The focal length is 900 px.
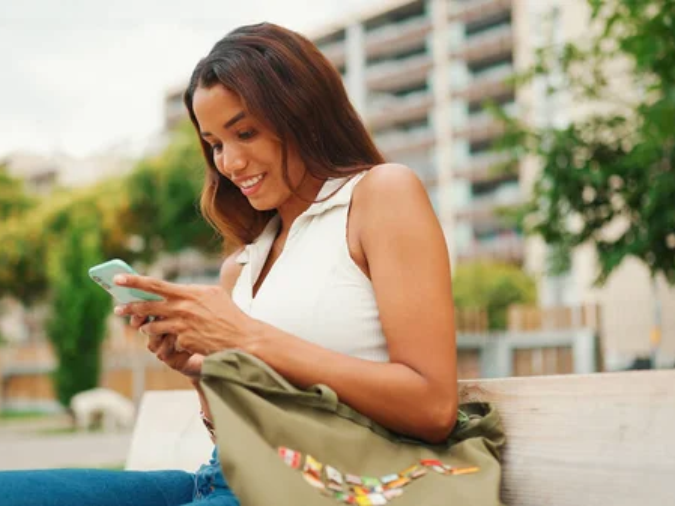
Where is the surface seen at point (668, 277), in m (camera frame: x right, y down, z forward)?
(4.24, 0.31, 11.65)

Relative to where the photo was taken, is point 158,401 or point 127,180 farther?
point 127,180

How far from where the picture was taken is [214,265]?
51956mm

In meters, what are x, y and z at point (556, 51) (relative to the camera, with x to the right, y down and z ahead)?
(3.01, -2.76, 12.42)

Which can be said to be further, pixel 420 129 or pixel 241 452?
pixel 420 129

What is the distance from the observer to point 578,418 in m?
1.52

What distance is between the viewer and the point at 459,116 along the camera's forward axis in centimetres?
4768

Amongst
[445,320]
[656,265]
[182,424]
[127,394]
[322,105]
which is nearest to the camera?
[445,320]

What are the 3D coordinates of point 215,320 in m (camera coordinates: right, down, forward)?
(-0.21, 0.12, 1.53)

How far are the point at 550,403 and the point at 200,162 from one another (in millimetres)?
1260

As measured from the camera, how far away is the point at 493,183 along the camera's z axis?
4643 cm

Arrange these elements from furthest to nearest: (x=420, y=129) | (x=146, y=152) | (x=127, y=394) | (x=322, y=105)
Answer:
(x=420, y=129) → (x=146, y=152) → (x=127, y=394) → (x=322, y=105)

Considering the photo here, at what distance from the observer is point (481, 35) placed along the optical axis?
157ft

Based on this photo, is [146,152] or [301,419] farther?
[146,152]

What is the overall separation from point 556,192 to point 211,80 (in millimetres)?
10222

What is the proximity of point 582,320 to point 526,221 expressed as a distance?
16.8m

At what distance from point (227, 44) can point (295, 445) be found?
0.92 m

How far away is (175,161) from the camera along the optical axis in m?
32.4

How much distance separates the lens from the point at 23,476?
1491 millimetres

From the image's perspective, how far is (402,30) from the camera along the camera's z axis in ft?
165

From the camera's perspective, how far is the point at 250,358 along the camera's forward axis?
141 centimetres

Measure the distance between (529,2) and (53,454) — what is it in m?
34.3

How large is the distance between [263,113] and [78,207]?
3317 cm
